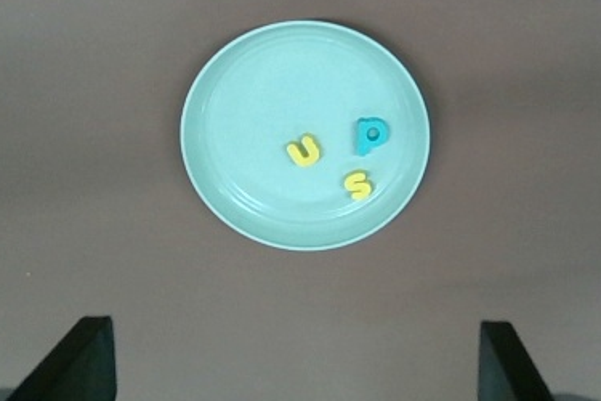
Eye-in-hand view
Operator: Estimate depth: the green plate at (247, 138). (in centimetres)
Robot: 51.4
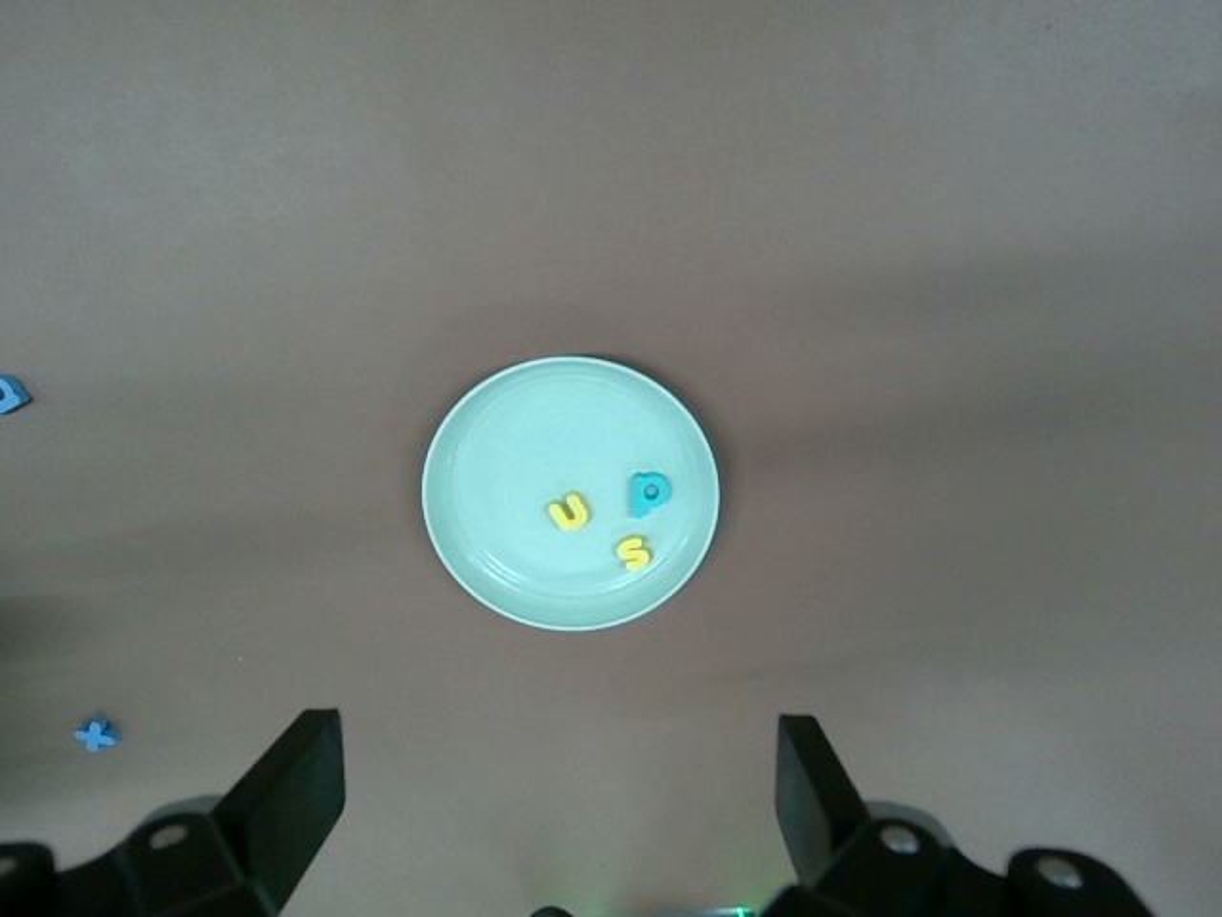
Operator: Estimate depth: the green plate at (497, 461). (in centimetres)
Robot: 50.4
